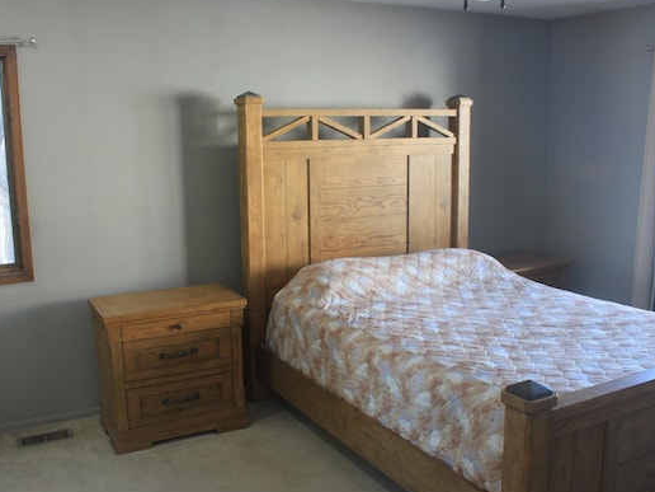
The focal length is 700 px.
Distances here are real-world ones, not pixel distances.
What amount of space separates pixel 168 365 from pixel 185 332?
0.17 m

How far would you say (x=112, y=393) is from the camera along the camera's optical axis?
3161mm

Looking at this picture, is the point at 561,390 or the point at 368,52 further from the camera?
the point at 368,52

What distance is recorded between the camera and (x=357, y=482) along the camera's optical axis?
2.89m

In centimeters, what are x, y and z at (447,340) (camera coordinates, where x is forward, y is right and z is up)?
(283, 48, -38)

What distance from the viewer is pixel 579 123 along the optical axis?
4618 mm

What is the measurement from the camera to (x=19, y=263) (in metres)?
3.33

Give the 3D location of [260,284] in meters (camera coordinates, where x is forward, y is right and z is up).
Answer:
(3.65, -0.35, -0.20)

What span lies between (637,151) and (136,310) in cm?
309

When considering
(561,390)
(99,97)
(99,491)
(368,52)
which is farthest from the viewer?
(368,52)

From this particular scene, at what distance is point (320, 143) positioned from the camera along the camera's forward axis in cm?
373

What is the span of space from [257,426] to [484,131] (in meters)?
2.40

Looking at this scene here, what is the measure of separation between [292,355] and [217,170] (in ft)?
3.50

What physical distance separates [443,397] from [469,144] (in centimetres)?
221

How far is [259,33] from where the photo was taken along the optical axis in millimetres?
3707

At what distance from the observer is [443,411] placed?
2386 mm

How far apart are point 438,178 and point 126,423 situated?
2.24 m

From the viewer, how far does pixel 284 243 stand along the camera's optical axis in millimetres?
3719

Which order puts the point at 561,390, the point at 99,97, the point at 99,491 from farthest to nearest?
the point at 99,97, the point at 99,491, the point at 561,390

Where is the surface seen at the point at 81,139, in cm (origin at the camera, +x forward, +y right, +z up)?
(336, -119, 52)

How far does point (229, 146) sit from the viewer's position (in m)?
3.71

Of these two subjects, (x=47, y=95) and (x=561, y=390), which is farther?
(x=47, y=95)
